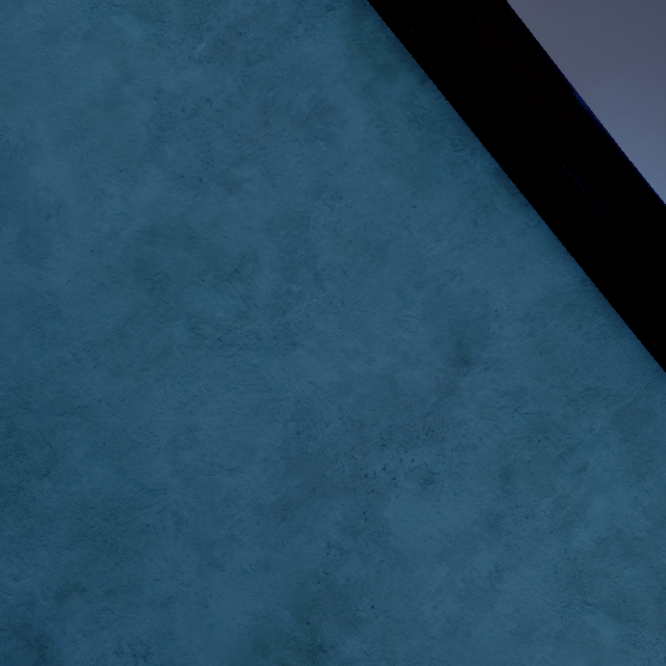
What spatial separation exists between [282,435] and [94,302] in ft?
2.48

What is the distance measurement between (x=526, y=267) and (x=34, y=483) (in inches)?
68.9

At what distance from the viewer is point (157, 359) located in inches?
42.8

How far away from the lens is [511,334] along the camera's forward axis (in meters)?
1.09

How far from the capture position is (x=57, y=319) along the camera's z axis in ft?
3.57

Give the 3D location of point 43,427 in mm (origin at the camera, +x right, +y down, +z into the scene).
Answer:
(-942, 306, 1082)

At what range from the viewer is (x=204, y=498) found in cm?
108

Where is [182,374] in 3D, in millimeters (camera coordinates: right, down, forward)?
(-491, 134, 1087)

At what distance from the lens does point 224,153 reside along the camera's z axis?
110 cm

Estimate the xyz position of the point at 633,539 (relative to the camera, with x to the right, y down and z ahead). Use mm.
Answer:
(976, 671, 1082)

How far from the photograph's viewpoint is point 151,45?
1105mm

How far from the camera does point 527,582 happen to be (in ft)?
3.54

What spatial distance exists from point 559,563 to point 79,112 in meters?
2.16

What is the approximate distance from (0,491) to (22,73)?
1374 mm

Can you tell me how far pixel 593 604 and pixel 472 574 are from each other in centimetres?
40

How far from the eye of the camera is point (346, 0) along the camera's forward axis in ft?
3.64

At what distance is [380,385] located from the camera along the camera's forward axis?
1088 mm

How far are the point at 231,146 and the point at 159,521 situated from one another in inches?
49.2
